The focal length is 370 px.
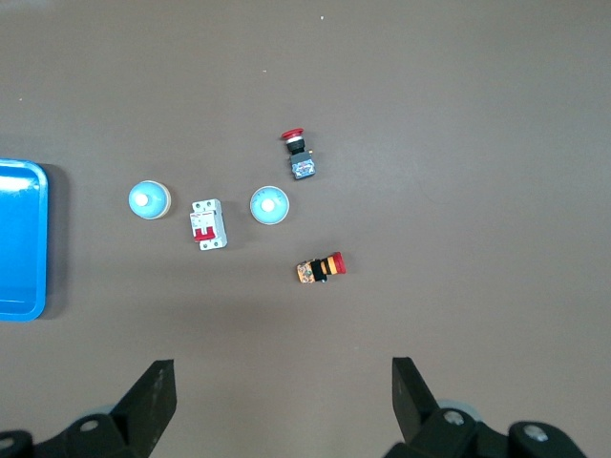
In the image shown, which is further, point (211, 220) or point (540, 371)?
point (540, 371)

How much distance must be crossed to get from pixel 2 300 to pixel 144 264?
25.0 cm

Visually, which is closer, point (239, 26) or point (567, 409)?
point (239, 26)

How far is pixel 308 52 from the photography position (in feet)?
1.991

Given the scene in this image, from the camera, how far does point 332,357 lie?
64.5cm

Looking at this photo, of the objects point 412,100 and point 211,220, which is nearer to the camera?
point 211,220

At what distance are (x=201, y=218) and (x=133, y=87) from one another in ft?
0.845

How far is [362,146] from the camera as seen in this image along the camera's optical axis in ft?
2.031

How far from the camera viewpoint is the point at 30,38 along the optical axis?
599 mm

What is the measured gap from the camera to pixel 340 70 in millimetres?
610

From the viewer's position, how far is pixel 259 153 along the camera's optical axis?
61.8 cm

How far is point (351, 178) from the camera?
0.623 m

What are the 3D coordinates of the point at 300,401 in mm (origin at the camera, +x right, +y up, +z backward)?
(-13, -302, -650)

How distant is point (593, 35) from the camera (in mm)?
611

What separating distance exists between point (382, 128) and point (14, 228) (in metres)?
0.641

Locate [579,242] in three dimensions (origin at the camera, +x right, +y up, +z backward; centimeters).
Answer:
(47.2, -2.1, -63.5)

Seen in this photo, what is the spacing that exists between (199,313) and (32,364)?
0.305 metres
